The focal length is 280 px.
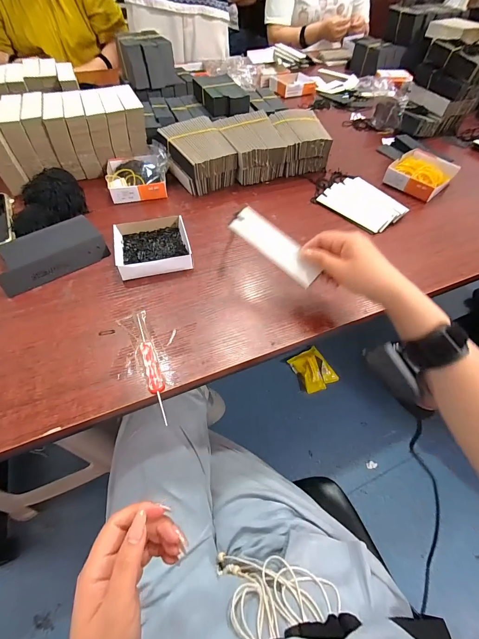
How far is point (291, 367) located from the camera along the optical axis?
1.114m

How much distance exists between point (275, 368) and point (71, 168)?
859 millimetres

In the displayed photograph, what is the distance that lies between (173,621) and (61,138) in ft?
2.319

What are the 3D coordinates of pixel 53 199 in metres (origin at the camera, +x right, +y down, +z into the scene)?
(-0.304, -0.195, 0.465)

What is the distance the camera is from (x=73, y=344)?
1.132 ft

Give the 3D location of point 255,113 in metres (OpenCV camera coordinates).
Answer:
(0.031, -0.414, 0.571)

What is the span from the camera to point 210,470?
433 mm

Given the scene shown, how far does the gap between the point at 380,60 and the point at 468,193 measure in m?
0.692

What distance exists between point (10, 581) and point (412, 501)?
3.889 ft

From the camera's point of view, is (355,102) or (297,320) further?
(355,102)

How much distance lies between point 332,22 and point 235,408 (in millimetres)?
1609

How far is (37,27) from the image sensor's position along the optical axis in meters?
0.973

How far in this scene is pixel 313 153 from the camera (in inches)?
21.76

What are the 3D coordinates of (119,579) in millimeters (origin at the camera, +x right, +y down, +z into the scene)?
(-83, 180, 197)

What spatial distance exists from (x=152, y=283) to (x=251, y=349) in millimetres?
176

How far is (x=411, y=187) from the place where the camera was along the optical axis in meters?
0.540

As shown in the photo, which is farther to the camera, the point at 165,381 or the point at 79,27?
the point at 79,27

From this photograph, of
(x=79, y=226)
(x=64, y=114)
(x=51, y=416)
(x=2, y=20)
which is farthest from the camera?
(x=2, y=20)

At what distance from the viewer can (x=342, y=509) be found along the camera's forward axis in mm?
507

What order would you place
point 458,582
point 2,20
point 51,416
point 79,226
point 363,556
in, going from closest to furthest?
point 51,416
point 363,556
point 79,226
point 458,582
point 2,20

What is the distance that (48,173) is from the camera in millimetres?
482

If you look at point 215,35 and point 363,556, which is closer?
point 363,556

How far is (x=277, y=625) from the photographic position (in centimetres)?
28.0
